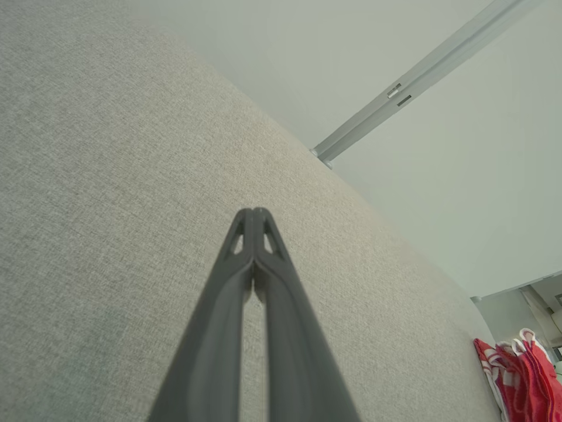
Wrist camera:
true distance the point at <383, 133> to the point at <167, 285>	0.723 m
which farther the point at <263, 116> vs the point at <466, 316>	the point at <466, 316>
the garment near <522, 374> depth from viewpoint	0.428 m
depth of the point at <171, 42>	0.308 m
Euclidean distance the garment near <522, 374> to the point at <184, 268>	0.510 m
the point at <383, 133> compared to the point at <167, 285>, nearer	the point at <167, 285>
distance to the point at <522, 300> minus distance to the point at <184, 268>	3.646 m
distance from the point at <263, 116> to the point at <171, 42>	0.145 m
